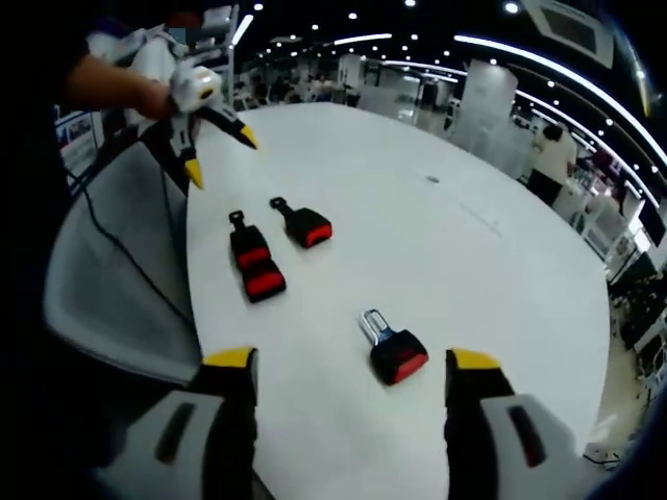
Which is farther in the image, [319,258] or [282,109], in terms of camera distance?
[282,109]

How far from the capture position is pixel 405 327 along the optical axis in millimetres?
252

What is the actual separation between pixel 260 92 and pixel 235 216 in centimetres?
516.2

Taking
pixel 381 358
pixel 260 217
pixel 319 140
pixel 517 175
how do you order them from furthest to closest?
1. pixel 517 175
2. pixel 319 140
3. pixel 260 217
4. pixel 381 358

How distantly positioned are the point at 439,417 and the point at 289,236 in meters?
0.330

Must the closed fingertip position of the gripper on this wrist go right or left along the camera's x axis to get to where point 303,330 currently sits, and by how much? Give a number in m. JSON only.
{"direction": "left", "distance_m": 0.046}

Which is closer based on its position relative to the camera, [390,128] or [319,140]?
[319,140]

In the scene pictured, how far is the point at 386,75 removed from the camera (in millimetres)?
3444

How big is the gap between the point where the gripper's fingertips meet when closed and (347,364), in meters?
0.108

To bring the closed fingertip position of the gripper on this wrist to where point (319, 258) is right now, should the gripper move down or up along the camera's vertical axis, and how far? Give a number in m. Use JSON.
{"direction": "up", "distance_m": 0.055}

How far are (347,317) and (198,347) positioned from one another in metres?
0.198

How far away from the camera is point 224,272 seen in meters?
0.286

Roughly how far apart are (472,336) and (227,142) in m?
0.956

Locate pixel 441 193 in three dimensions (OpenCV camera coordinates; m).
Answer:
(0.260, -0.156, 0.509)

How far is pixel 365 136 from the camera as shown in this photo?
80.2 centimetres

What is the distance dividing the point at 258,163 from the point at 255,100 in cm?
481.6

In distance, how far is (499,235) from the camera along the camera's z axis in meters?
0.408

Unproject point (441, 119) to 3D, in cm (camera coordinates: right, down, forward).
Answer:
(193.2, -257.0, 330.3)

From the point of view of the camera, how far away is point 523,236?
42.3cm

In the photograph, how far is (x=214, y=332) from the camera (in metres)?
0.221

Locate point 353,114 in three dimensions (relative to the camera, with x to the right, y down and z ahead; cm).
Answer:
(8.8, -89.5, 120.4)

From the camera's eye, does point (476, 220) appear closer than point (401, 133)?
Yes

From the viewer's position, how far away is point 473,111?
2.511m

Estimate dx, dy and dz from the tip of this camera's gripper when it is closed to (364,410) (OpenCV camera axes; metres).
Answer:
(0.020, 0.097, 0.055)

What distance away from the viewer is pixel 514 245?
391 mm

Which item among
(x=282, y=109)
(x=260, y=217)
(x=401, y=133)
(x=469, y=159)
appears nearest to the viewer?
(x=260, y=217)

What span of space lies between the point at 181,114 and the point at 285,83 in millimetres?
5123
